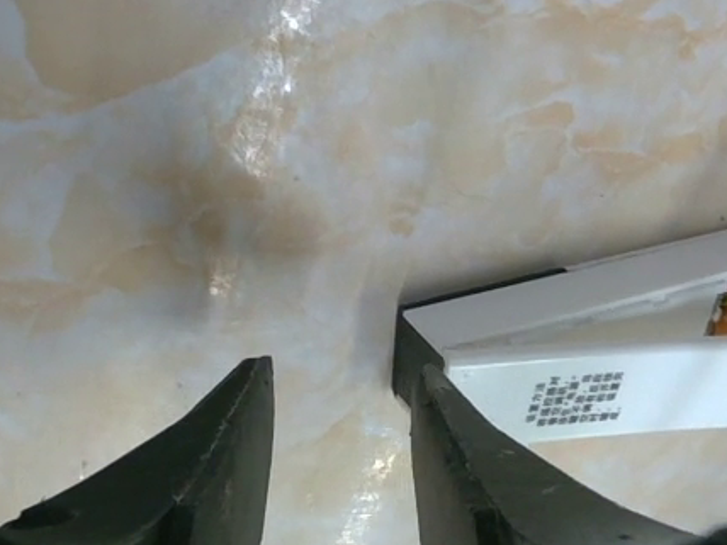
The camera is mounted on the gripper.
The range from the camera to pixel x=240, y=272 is 0.16 m.
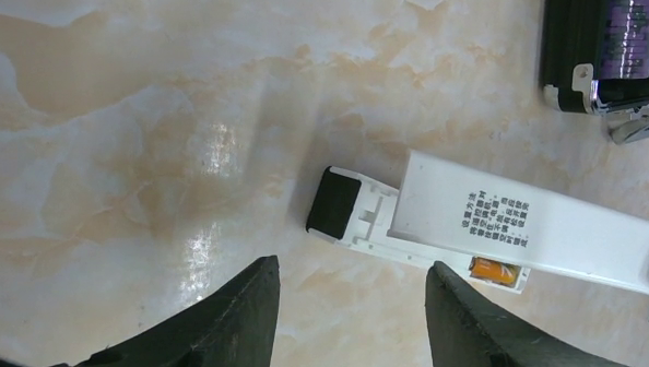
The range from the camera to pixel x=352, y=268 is 0.22 m.
